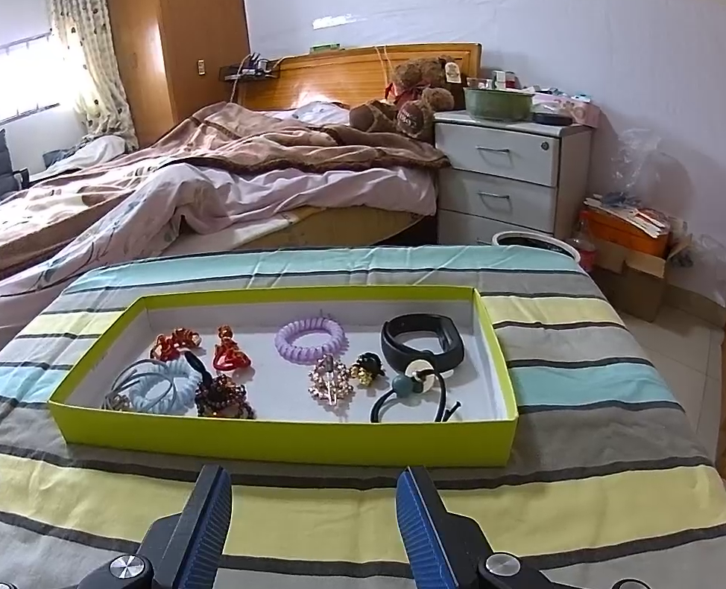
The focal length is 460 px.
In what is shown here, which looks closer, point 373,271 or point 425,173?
point 373,271

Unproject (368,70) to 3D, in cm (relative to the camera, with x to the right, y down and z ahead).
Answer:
(4.8, -100.2, 187.2)

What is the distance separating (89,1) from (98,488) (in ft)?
10.391

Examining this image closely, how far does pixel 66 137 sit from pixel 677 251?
127.52 inches

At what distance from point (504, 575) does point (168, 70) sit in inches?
103.35

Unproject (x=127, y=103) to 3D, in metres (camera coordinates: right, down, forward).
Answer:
(-1.442, -1.284, 2.487)

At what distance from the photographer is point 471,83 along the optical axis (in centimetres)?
143.1

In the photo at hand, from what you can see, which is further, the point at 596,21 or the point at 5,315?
the point at 596,21

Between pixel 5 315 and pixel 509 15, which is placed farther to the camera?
pixel 509 15

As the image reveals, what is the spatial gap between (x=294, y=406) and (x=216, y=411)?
0.048 m

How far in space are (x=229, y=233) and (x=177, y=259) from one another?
487mm

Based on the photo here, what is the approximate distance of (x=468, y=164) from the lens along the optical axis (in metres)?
1.314

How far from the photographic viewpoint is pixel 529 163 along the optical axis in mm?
1191

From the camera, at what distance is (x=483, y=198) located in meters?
1.330

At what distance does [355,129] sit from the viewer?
4.780 ft

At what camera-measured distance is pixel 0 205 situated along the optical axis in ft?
5.054

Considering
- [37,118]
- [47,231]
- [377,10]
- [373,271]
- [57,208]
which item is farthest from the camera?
[37,118]

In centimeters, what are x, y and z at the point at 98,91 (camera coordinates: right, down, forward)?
(-159.7, -136.0, 235.7)

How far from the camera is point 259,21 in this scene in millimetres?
2292

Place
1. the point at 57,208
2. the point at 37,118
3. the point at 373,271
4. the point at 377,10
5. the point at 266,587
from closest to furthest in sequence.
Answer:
the point at 266,587
the point at 373,271
the point at 57,208
the point at 377,10
the point at 37,118

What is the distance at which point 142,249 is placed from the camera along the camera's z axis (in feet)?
2.649

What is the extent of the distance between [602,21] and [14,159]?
308.2 centimetres

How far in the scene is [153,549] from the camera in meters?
0.074
